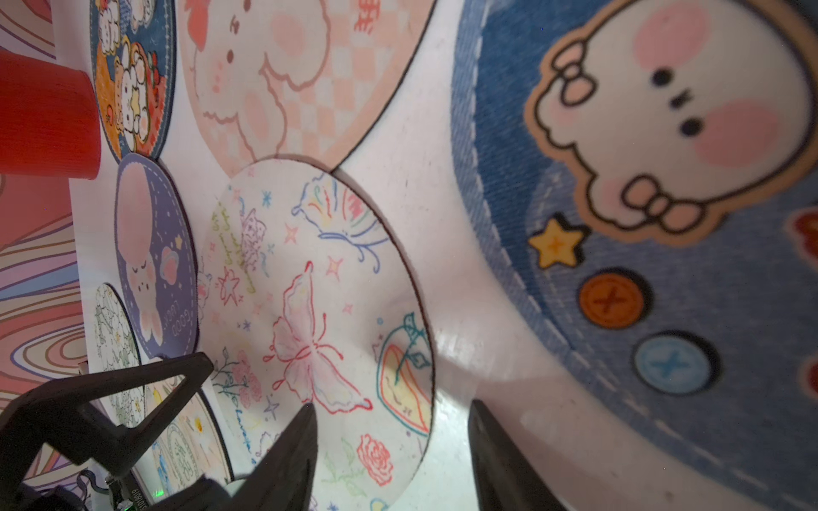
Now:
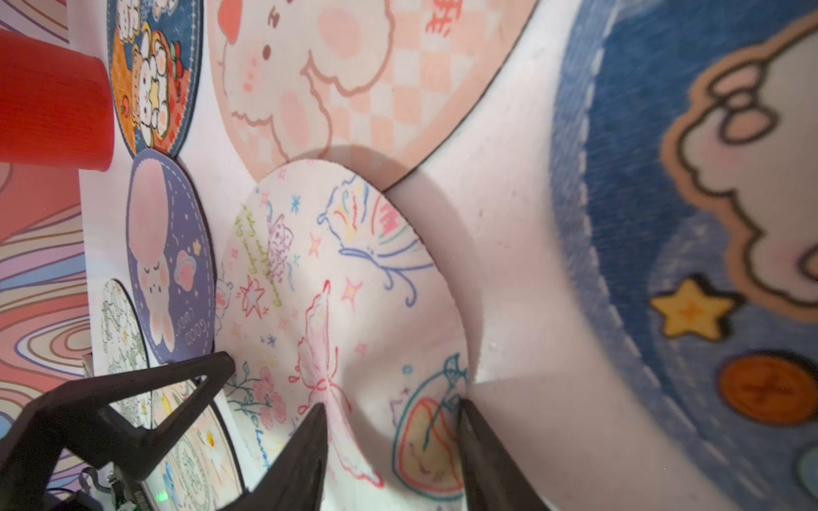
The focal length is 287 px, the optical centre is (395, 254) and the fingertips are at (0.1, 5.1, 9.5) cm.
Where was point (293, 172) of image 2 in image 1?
[261, 170]
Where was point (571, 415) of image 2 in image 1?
[484, 347]
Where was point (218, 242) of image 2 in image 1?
[198, 236]
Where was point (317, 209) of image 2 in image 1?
[290, 203]
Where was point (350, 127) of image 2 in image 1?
[301, 117]
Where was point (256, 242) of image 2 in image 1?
[230, 236]
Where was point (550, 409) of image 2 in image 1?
[468, 344]
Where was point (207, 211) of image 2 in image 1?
[187, 207]
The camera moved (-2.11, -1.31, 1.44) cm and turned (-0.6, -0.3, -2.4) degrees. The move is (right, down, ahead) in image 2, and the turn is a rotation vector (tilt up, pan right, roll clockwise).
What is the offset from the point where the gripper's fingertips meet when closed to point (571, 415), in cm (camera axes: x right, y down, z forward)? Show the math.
In image 1: (484, 347)
Lens distortion: small
Without the rotation = (484, 347) rotated by (0.6, 0.3, 2.4) degrees = (481, 348)
Disparity in x = 481 - 571 = -90 px
Pixels from centre = 481 - 395 = 86 px
Depth = (focal length * move right - pixels from centre * move ahead) / disparity = (287 * (-2.11) - 86 * 1.44) / (-90) = (-605.57 - 123.84) / (-90) = -729.41 / (-90) = 8.1 cm
Right of the camera: about 5.0 cm
Down from the camera: about 4.2 cm
Offset = (right, down, depth) - fingertips = (5.0, 4.2, 8.1) - (0.1, 5.1, 9.5) = (4.9, -0.9, -1.4) cm
Between the fingers? maybe
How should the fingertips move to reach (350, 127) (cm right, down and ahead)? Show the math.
In image 1: (301, 117)
Lens distortion: small
Without the rotation = (301, 117) rotated by (0.6, 0.3, 2.4) degrees = (308, 110)
Disparity in x = 308 - 350 = -42 px
Pixels from centre = 308 - 395 = -87 px
Depth = (focal length * move right - pixels from centre * move ahead) / disparity = (287 * (-2.11) - (-87) * 1.44) / (-42) = (-605.57 - (-125.28)) / (-42) = -480.29 / (-42) = 11.4 cm
Right of the camera: about -1.8 cm
Down from the camera: about -4.8 cm
Offset = (right, down, depth) - fingertips = (-1.8, -4.8, 11.4) - (0.1, 5.1, 9.5) = (-1.9, -9.9, 1.9) cm
Between the fingers? no
